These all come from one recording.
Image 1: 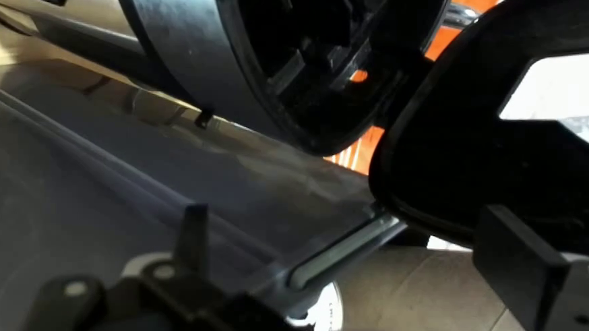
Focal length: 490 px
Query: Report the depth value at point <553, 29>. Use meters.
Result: 0.196 m
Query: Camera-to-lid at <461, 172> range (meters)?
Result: 0.197 m
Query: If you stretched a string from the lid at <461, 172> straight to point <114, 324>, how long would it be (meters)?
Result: 0.141 m
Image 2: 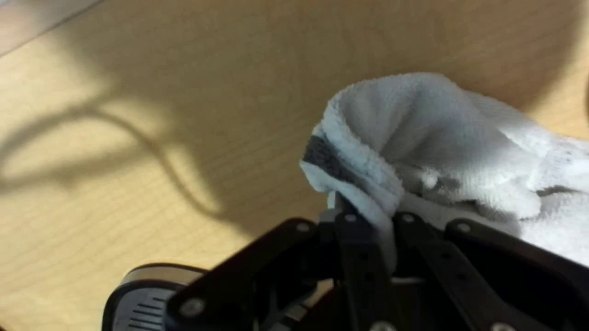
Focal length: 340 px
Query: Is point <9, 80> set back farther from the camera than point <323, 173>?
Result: yes
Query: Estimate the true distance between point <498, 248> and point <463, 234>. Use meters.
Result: 0.011 m
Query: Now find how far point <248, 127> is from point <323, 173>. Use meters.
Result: 0.078 m
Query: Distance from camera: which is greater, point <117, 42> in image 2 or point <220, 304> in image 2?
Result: point <117, 42> in image 2
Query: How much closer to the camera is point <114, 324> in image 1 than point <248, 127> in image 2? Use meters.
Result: 0.094 m
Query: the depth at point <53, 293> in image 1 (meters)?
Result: 0.101 m
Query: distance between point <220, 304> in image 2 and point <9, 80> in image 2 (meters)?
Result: 0.204 m
